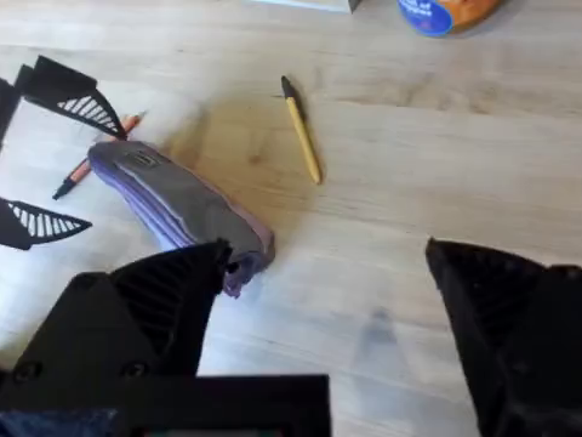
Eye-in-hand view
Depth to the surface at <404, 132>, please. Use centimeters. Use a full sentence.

From the viewpoint of this photo, the surface at <404, 132> is 47.0 centimeters away.

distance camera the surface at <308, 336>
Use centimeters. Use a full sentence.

The distance between the lens and the surface at <308, 336> is 44.2 centimeters.

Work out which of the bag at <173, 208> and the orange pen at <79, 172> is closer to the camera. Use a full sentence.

When the bag at <173, 208> and the orange pen at <79, 172> are compared by distance to the camera, the closer is the bag.

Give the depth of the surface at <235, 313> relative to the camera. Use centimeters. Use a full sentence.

The distance between the lens and the surface at <235, 313> is 47.4 centimeters.

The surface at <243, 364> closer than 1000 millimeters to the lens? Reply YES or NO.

YES

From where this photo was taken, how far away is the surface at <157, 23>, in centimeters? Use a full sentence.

The surface at <157, 23> sits 63.4 centimeters from the camera.

